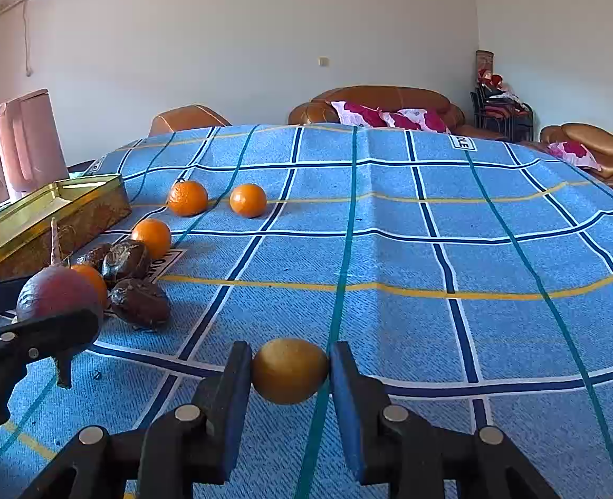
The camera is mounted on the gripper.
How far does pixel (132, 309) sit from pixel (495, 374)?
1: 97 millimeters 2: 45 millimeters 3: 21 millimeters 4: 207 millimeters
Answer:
4
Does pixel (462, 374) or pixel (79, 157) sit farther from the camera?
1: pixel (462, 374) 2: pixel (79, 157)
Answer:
2
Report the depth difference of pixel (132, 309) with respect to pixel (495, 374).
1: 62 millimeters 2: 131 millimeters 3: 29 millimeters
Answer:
3
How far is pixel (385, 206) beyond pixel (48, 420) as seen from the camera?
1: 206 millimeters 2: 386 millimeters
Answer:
1
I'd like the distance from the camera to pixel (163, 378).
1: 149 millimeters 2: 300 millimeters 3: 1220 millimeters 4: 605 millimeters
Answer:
1
